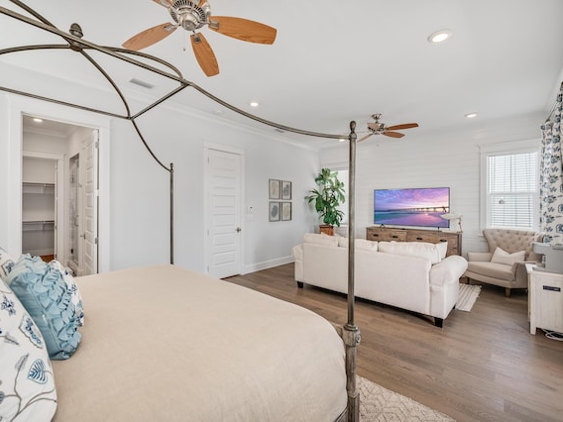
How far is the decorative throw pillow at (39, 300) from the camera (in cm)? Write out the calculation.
Edges: (22, 254), (77, 348)
Physical span ~ 40.3 cm
Apparent span = sqrt((77 - 22)**2 + (348 - 254)**2) = 109 px
Focal length ~ 270 px
Depth = focal length * physical span / apparent span = 270 * 40.3 / 109 = 99.8 cm
